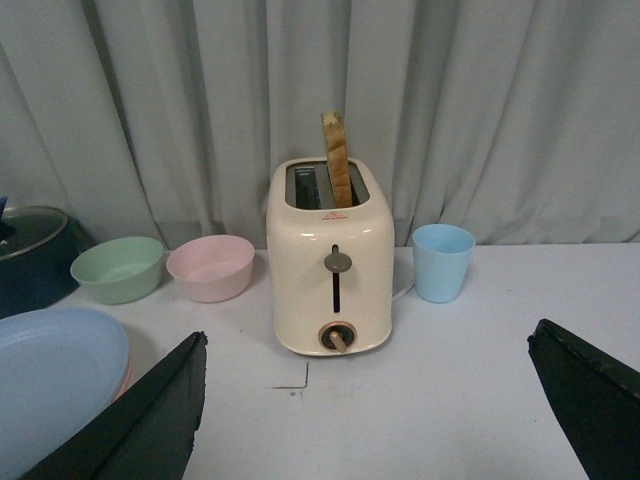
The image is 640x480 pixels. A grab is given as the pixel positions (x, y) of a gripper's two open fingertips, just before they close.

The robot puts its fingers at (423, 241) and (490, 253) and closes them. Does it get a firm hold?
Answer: No

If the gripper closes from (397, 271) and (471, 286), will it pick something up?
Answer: No

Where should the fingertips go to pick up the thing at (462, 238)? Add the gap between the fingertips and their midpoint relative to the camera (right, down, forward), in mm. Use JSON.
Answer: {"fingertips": [[405, 250], [476, 262]], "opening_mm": 90, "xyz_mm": [155, 15, 518]}

